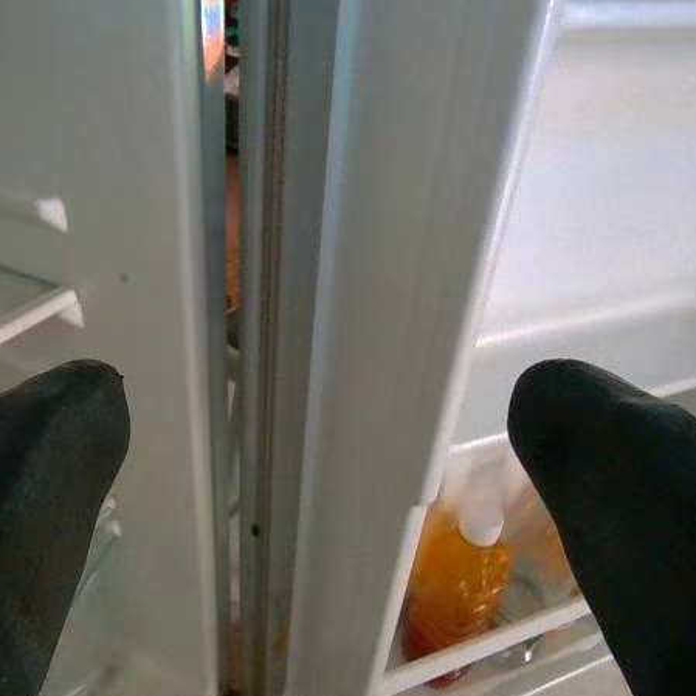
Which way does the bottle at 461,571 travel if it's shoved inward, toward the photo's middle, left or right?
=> left
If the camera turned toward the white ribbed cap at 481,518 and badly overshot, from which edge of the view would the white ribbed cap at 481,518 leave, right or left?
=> left
